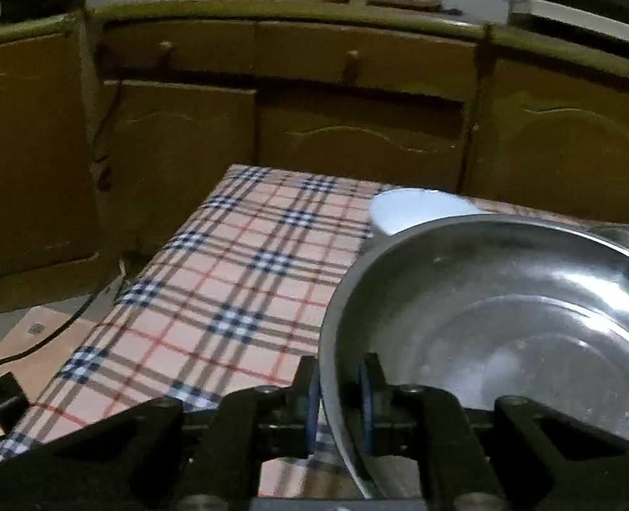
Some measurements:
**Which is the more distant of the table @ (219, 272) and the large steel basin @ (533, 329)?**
The table

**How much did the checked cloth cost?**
Can't tell from the photo.

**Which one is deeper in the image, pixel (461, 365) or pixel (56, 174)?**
Pixel (56, 174)

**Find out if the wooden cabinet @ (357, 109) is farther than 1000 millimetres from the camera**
No

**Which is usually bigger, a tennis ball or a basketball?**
A basketball is usually bigger than a tennis ball.

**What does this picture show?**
A black gripper reaches toward a shiny metal basin on a surface covered with plaid cloth, with a white bowl behind it and brown cabinets in the background.

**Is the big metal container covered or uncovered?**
It is uncovered.

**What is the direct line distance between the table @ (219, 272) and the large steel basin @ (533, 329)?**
324 millimetres

